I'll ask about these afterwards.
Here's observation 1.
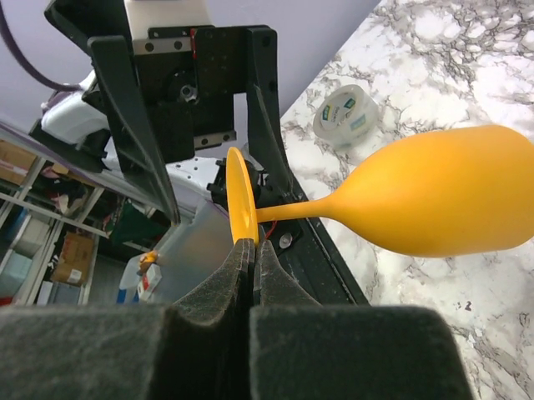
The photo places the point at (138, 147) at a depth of 20.9 cm.
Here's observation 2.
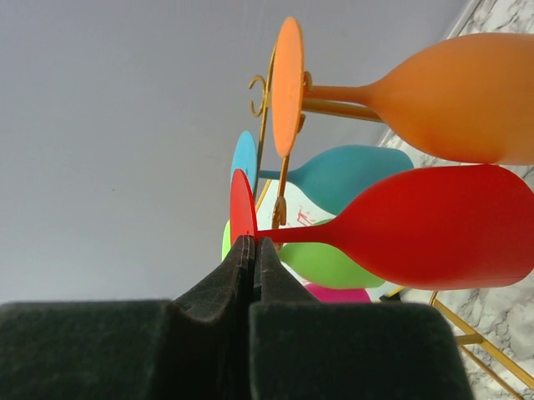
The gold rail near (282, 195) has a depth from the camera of 21.5 cm.
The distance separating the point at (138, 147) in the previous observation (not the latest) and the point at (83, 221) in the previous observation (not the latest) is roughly 261.9 cm.
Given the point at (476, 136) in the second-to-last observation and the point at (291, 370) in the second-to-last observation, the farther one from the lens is the point at (476, 136) in the second-to-last observation.
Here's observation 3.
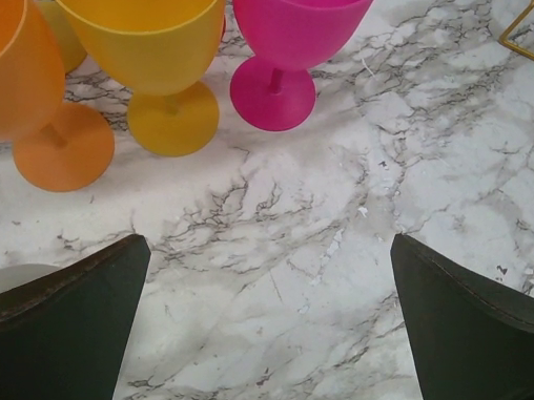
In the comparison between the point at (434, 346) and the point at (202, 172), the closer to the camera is the point at (434, 346).
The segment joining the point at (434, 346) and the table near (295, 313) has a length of 22.1 cm.
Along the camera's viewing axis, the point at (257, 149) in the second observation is 27.7 cm out.
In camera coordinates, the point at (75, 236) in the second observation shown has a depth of 65.9 cm.
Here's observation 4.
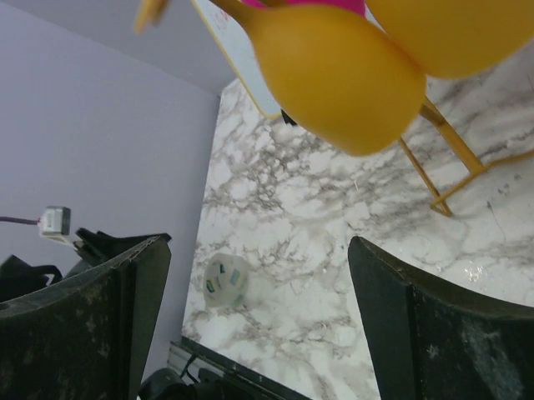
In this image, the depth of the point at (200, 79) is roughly 98.7 cm.
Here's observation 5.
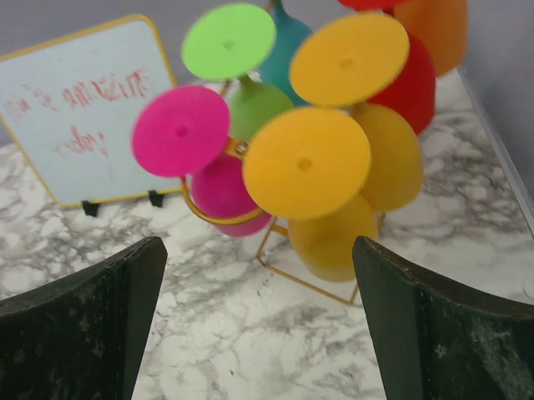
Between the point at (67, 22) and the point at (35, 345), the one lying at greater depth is the point at (67, 22).
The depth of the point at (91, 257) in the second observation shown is 72.0 cm.
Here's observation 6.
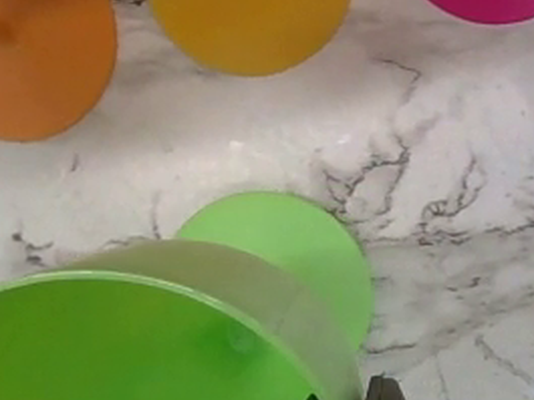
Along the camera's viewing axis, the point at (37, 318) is 15.2 cm out.
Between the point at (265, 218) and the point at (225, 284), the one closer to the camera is the point at (225, 284).
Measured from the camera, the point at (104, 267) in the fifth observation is 10.3 cm away.
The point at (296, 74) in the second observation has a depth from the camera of 16.8 cm.
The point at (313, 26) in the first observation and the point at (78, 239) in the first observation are 237.6 cm apart.
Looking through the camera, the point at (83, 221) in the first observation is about 245.9 cm away.
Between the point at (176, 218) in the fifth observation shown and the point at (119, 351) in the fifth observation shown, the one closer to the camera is the point at (119, 351) in the fifth observation shown.
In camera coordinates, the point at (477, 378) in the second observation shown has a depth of 42.7 cm.
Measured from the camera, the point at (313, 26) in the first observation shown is 73.3 cm away.
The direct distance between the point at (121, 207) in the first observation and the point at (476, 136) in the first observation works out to 257.6 cm.
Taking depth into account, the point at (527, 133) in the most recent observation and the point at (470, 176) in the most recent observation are 2.4 cm apart.
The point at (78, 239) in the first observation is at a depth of 242.0 cm.
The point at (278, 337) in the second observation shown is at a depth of 3.1 cm.
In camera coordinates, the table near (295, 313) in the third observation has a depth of 32.2 cm.
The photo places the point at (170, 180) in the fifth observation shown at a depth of 58.8 cm.
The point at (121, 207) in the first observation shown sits 244.5 cm from the camera.
